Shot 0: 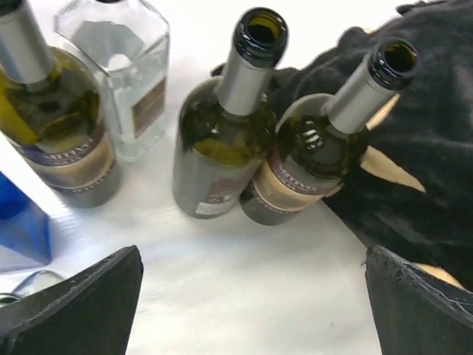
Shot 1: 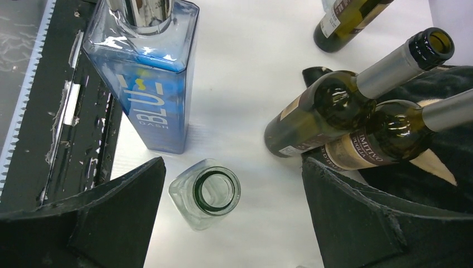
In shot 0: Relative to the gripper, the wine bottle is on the left.
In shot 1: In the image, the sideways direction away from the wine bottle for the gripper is left.
